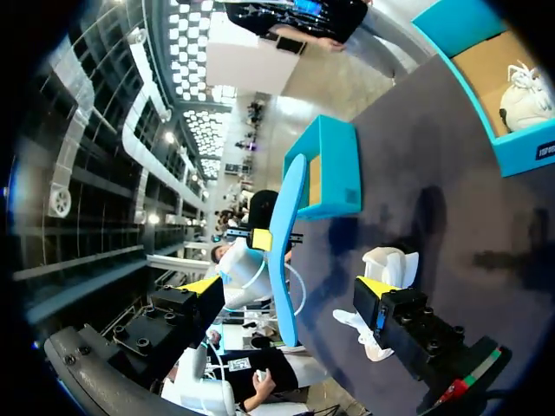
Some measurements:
Need depth of the spot at pixel (320, 59) from the camera. -> That's 2.60 meters.
From the spot at pixel (281, 225), how far is the spot at pixel (424, 214)? -> roughly 0.31 meters
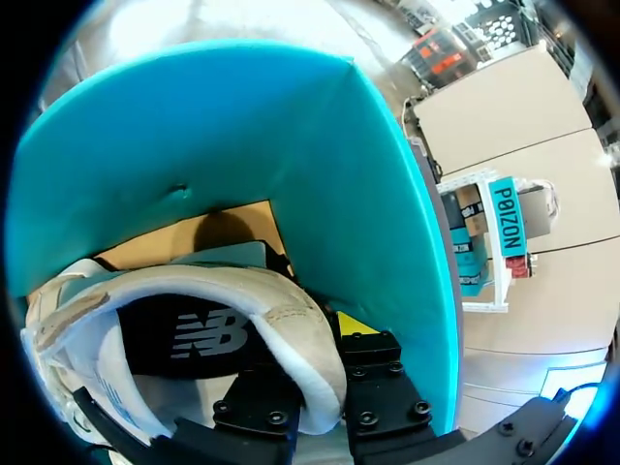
Need depth of the spot at pixel (226, 168) from the camera. -> That's 0.10 meters.
From the spot at pixel (372, 78), how far is the spot at pixel (394, 358)? -> roughly 2.45 meters
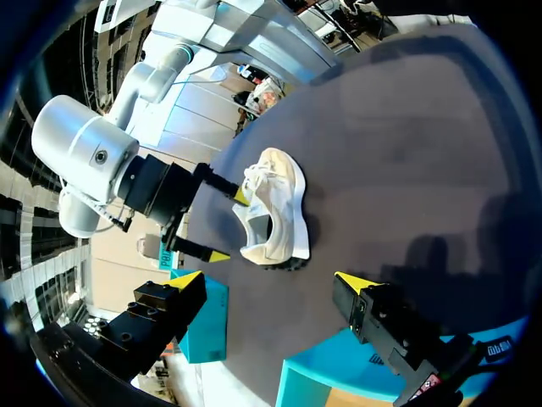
Need depth of the spot at pixel (254, 242) from the camera. -> That's 0.35 meters.
From the spot at pixel (227, 115), how far is the spot at pixel (218, 270)? -> roughly 2.71 meters
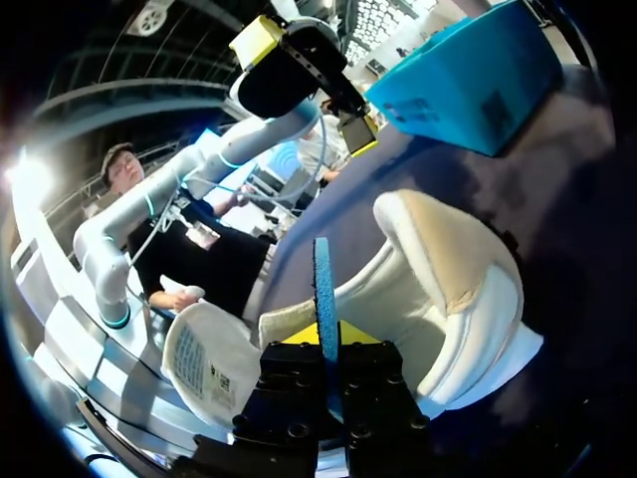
Need depth of the spot at pixel (207, 273) from the camera. -> That's 0.70 meters.
From the spot at pixel (402, 168), how far is the spot at pixel (207, 273)? -> roughly 0.74 meters
